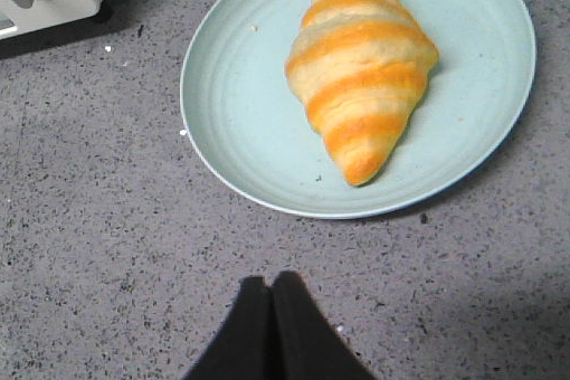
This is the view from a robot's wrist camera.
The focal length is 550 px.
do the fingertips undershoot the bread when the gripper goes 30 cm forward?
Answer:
no
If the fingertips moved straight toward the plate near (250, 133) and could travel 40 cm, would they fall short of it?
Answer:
no
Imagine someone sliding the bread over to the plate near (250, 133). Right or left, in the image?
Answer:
left
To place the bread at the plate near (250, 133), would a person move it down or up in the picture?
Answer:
down
